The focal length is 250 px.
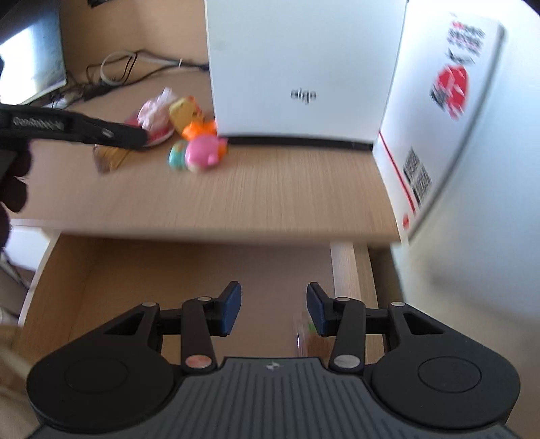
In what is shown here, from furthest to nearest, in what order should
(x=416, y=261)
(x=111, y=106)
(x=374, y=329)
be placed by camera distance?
(x=111, y=106), (x=416, y=261), (x=374, y=329)

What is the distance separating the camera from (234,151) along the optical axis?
1.024 ft

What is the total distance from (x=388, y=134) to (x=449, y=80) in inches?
5.43

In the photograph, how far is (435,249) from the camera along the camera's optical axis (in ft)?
0.630

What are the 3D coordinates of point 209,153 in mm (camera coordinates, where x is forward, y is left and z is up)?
(270, 74, 83)

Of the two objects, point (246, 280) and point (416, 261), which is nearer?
point (416, 261)

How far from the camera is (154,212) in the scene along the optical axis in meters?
0.247

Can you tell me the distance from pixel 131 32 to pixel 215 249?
2.135ft

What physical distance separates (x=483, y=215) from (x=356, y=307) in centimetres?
12.9

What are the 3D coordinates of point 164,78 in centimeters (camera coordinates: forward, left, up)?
(55.9, 30.5, 41.0)

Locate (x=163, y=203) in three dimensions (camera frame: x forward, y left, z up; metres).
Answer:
(0.255, 0.120, 0.025)

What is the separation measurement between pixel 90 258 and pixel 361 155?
42.5 cm

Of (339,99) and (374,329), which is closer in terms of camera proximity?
(374,329)

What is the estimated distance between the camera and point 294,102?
0.847ft

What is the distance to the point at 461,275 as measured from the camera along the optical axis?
0.505ft

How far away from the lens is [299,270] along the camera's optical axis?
345mm

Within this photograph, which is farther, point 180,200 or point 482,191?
point 180,200

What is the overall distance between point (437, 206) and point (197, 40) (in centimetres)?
66.5

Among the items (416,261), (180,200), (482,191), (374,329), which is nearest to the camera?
(374,329)

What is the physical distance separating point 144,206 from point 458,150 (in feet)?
0.998

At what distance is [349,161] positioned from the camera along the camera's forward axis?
306 mm

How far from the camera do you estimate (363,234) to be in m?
0.236

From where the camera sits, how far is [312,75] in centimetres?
23.2
